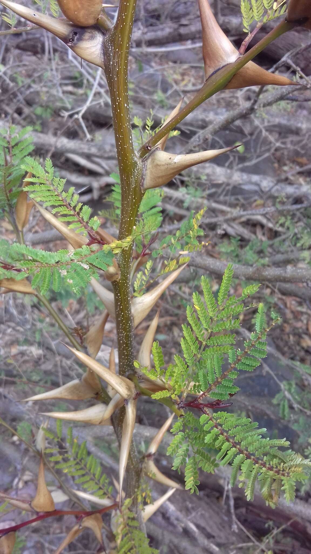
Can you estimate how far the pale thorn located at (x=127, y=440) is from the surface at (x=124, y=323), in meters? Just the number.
0.050
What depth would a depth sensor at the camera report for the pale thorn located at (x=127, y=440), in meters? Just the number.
0.172
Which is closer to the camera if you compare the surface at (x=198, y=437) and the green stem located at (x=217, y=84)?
green stem located at (x=217, y=84)
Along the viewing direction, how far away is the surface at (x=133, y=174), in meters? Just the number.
0.151
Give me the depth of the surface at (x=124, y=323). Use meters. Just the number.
0.189
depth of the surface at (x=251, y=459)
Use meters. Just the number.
0.151
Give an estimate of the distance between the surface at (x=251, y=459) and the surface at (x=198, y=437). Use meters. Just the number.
0.022
